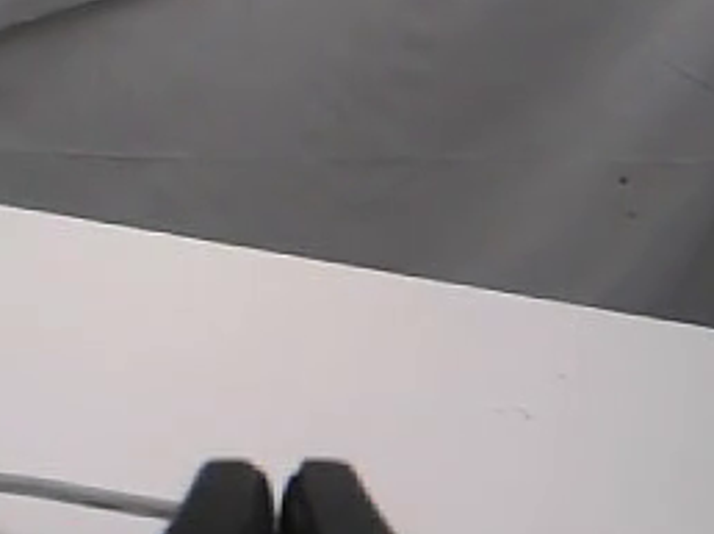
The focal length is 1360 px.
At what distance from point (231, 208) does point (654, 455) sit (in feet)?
2.494

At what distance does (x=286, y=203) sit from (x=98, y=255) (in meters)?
0.601

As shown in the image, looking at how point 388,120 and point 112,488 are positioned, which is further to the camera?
point 388,120

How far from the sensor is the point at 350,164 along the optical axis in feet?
4.219

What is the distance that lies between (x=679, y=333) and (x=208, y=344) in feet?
0.811

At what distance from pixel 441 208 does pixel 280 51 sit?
214mm

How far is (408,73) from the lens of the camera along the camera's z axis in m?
1.251

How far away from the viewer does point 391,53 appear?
1.245 meters

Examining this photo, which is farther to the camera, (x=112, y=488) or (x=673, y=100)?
(x=673, y=100)

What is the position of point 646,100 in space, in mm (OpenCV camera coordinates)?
(260, -150, 1256)

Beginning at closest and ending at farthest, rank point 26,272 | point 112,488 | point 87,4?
1. point 112,488
2. point 26,272
3. point 87,4

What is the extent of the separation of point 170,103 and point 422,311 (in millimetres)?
633

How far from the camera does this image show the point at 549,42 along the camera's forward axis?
123.8 centimetres

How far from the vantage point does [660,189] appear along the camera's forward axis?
128.8 centimetres

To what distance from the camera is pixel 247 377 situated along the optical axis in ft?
1.993

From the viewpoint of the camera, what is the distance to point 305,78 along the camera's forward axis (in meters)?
1.255

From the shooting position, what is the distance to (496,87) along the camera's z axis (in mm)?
1255

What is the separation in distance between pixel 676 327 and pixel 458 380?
14.5 centimetres

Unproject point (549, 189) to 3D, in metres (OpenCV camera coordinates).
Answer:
(0.179, -0.073, 1.293)

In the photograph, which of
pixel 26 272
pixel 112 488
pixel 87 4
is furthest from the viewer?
pixel 87 4

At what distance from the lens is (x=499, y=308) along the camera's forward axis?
0.714 meters

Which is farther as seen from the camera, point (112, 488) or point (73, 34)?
point (73, 34)

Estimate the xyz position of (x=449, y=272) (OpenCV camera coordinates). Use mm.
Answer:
(89, 5, 1323)
